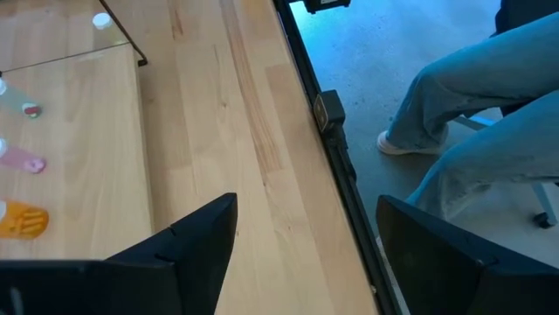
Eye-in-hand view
If a plan requires the pink bottle at (16, 157) to be right of the gripper in the camera view, is that requirement met?
a: yes
b: no
b

Which way does the small bottle at (24, 219) travel if it's shoved outward, away from the photo's middle, right or left?
a: left
b: right
a

If the picture were flipped upside down, would the pink bottle at (16, 157) be below the small bottle at (24, 219)?
a: yes
b: no
a

